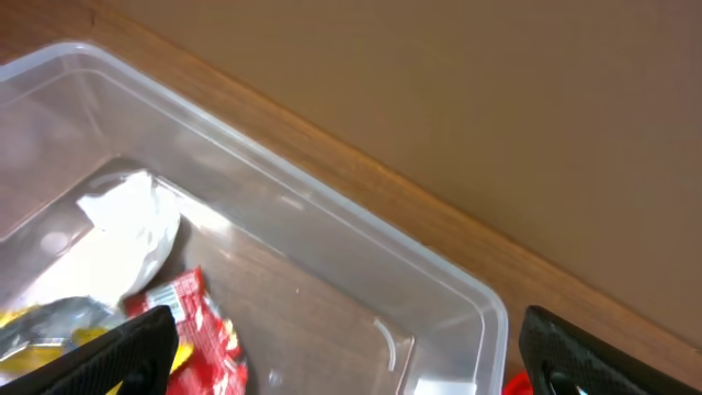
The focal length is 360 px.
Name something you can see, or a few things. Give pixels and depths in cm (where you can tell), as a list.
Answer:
- tissue [126, 232]: 24.1 cm
- clear tub [330, 224]

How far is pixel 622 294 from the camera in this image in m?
0.370

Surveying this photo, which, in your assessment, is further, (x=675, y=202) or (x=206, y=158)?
(x=675, y=202)

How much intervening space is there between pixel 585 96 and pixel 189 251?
0.300 meters

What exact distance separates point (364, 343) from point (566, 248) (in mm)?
227

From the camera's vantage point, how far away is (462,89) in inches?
10.53

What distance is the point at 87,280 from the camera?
23.1 centimetres

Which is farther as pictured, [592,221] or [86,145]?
[592,221]

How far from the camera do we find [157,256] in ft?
0.779

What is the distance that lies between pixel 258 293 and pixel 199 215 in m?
0.077

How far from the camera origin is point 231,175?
0.237m

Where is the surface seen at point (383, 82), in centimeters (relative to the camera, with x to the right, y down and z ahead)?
(2.6, -9.5, 29.1)

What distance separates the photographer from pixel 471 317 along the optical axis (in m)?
0.219

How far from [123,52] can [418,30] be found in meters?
0.281

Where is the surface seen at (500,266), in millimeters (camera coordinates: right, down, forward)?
(148, 67, 352)

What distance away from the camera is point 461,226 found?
0.362 meters

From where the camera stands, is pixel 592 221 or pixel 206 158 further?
pixel 592 221

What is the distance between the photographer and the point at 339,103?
328mm
